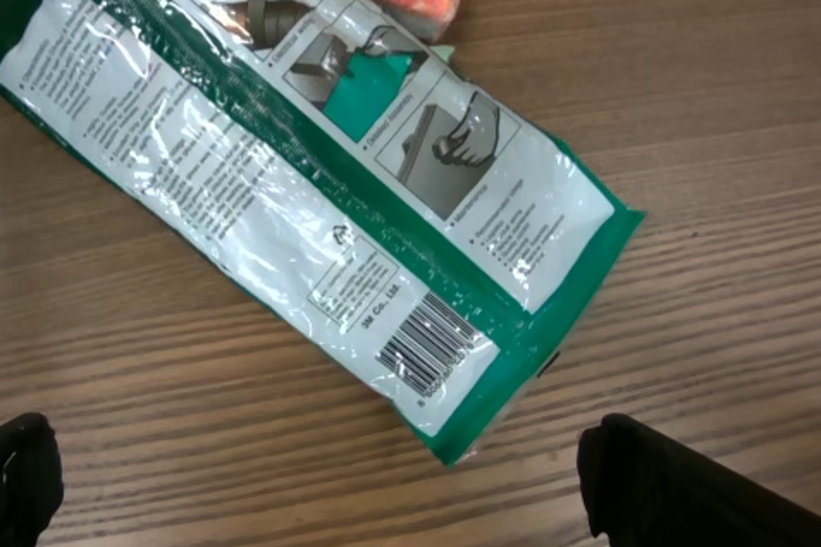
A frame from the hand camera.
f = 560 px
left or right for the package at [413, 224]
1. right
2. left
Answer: 1
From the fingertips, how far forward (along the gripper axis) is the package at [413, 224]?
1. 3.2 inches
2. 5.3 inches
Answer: 2
